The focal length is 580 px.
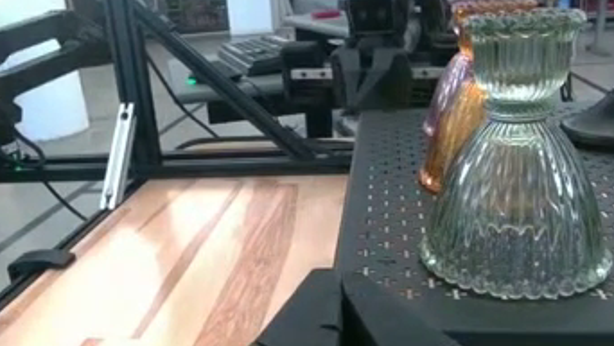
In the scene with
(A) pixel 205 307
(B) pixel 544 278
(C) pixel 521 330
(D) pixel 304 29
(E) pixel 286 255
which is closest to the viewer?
(C) pixel 521 330

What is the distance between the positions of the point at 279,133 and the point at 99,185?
0.893ft

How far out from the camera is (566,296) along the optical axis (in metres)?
0.200

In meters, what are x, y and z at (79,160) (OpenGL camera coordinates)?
(-0.336, 0.018, -0.855)

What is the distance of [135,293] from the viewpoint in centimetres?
50.1

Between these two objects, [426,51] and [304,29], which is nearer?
[426,51]

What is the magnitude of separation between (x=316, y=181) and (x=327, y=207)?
0.297ft

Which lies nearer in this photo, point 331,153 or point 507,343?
point 507,343

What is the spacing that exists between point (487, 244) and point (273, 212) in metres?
0.467

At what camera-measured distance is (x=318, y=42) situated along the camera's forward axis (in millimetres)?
623

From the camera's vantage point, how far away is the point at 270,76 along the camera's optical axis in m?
1.158

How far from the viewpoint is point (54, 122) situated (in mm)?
3823

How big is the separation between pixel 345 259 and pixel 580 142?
0.191 m

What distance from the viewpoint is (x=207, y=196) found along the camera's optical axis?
0.725 m

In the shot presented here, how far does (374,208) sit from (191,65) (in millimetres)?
528

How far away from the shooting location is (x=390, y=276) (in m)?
0.217

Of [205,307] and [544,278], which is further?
[205,307]

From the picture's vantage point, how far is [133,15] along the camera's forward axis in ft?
2.445

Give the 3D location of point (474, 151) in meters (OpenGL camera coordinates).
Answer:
(0.060, 0.008, -0.215)

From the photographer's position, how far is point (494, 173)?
0.679 feet

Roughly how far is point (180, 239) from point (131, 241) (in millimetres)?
54

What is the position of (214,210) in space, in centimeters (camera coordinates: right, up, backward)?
(-10.8, -4.4, -67.6)

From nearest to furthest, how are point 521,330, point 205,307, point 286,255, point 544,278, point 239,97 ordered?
point 521,330 → point 544,278 → point 205,307 → point 286,255 → point 239,97
